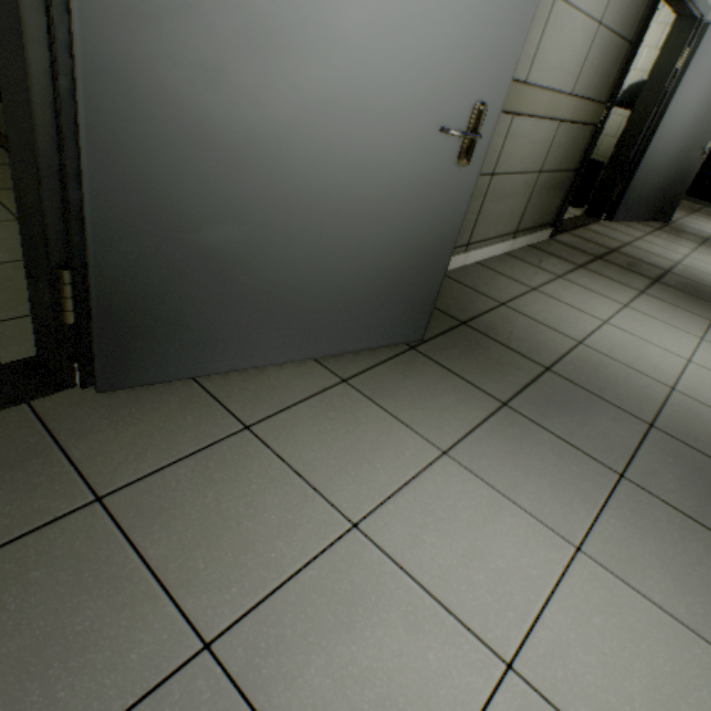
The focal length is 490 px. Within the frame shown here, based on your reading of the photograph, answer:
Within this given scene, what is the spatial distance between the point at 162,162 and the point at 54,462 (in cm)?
90

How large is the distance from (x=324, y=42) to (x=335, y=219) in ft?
1.77

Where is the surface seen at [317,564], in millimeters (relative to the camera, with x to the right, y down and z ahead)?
(-103, 549, 1299)

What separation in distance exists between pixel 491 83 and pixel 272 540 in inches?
66.5

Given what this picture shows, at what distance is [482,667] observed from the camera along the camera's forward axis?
1.18 meters

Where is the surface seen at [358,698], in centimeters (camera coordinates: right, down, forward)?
(0, 73, 106)

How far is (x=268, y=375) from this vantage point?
6.35 ft

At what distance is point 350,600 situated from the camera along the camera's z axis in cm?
124

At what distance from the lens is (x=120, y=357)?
1.56 metres

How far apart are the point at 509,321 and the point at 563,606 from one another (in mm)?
1780

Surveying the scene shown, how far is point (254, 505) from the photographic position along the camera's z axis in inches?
55.5

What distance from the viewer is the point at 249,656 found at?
1079 mm

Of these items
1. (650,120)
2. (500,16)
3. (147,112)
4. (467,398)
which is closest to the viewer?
(147,112)

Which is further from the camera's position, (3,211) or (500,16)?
(3,211)

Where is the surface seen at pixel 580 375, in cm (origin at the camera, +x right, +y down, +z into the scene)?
(113, 10, 252)

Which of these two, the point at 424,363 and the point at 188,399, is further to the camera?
the point at 424,363

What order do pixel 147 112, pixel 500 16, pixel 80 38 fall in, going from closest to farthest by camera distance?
1. pixel 80 38
2. pixel 147 112
3. pixel 500 16

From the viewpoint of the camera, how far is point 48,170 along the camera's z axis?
1.24 m

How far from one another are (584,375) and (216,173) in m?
2.03

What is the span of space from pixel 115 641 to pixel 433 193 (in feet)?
5.59

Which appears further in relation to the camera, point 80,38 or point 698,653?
point 698,653

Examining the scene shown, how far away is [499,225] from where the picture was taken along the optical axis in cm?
371

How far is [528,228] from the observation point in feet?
13.8
